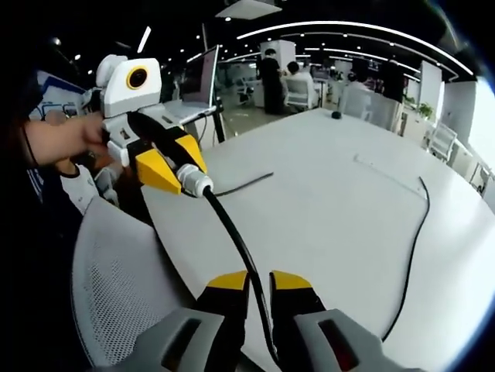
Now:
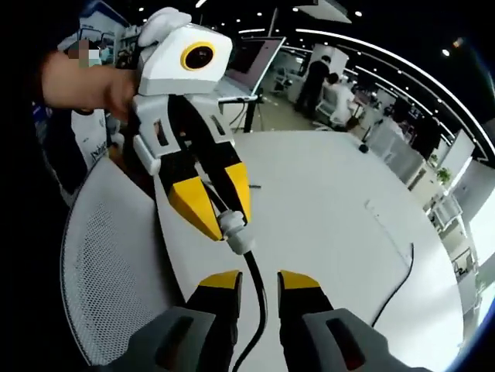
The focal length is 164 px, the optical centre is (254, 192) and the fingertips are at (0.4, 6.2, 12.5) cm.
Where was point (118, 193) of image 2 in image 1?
[115, 222]
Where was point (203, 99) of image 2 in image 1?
[153, 108]
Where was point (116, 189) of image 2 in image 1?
[112, 220]
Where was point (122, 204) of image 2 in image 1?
[121, 231]
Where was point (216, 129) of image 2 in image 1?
[166, 122]
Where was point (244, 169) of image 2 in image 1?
[192, 138]
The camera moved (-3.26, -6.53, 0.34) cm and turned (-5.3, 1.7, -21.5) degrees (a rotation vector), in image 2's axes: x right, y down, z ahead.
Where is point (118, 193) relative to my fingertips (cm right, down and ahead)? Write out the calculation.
Same point in image 1: (115, 222)
Lens distortion: too large to triangulate
Estimated depth ~ 21.3 cm
Right of the camera ~ -23.5 cm
Down from the camera ~ 0.1 cm
Offset = (right, down, depth) - fingertips = (-23.5, 0.1, 21.3) - (0.4, 6.2, 12.5) = (-23.9, -6.1, 8.8) cm
If I closed now, would that point be between the fingertips? no
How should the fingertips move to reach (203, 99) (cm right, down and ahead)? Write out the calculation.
Same point in image 1: (153, 108)
Lens distortion: too large to triangulate
Estimated depth ~ 13.7 cm
Right of the camera ~ -5.0 cm
Down from the camera ~ -9.1 cm
Offset = (right, down, depth) - fingertips = (-5.0, -9.1, 13.7) - (0.4, 6.2, 12.5) = (-5.4, -15.3, 1.2) cm
If I closed now, would that point be between the fingertips? no
